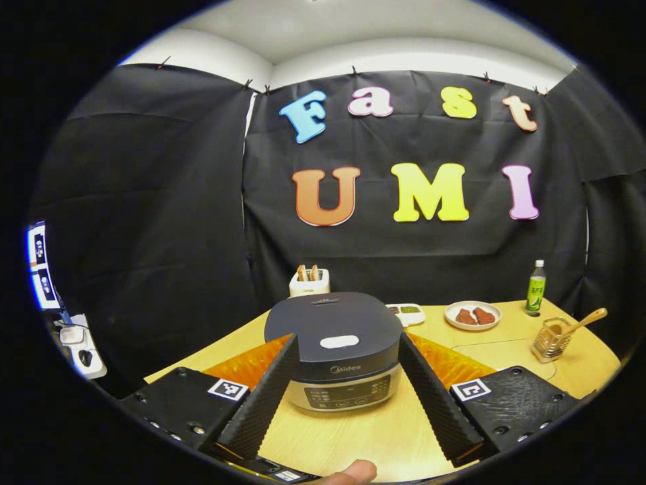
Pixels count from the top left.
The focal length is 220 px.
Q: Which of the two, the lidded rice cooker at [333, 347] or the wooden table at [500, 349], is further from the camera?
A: wooden table
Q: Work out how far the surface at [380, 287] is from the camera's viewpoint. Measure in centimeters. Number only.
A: 94.7
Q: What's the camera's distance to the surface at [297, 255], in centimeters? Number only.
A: 103.3
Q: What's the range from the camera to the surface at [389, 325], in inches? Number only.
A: 11.4
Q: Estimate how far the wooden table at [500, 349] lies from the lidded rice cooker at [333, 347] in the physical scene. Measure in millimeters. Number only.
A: 465
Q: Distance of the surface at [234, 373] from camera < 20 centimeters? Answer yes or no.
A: Yes
